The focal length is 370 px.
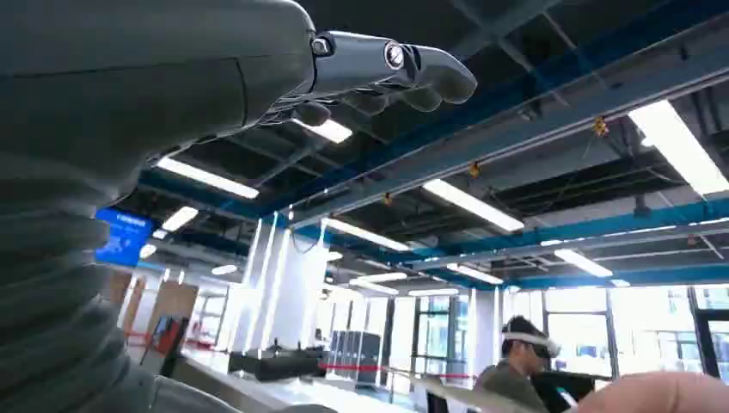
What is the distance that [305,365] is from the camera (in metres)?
0.765
